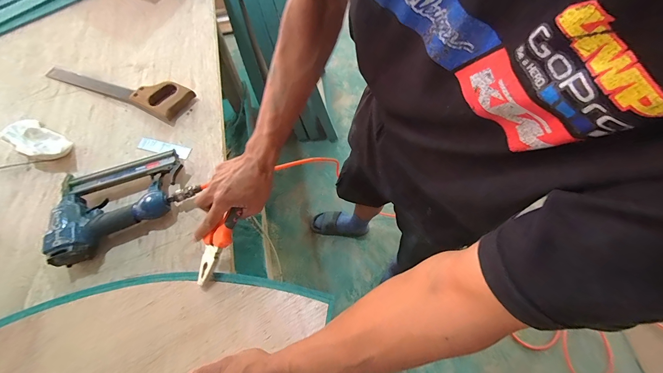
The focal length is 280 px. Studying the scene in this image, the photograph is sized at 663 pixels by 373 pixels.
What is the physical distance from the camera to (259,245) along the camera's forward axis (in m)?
1.119

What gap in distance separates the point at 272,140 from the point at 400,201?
27.7cm

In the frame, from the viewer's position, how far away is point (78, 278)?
491 millimetres

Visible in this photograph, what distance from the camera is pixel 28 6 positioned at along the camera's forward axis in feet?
2.533

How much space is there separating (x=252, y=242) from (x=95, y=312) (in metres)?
0.683

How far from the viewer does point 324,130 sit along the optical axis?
1.545 meters

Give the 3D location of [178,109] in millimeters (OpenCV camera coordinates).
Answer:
(-342, -173, 629)

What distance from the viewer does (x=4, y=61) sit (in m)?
0.719

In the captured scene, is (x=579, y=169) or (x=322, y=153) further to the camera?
(x=322, y=153)

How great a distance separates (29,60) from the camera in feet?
2.363

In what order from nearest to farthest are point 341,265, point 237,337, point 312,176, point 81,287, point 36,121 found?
point 237,337 < point 81,287 < point 36,121 < point 341,265 < point 312,176

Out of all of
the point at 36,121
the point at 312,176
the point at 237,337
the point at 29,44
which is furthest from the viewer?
the point at 312,176

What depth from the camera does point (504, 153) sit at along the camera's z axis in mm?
223

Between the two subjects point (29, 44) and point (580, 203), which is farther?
point (29, 44)

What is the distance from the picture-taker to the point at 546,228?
6.41 inches

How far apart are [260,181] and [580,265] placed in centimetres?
37.0

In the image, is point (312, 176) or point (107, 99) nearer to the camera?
point (107, 99)

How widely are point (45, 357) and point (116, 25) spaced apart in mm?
789

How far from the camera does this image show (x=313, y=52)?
38.8cm

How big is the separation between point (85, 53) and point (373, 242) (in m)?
1.191

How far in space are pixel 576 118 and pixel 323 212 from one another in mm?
1248

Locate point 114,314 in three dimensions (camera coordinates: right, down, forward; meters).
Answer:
(-0.326, 0.192, 0.423)

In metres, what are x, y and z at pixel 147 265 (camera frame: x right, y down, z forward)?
(-0.329, 0.141, 0.506)
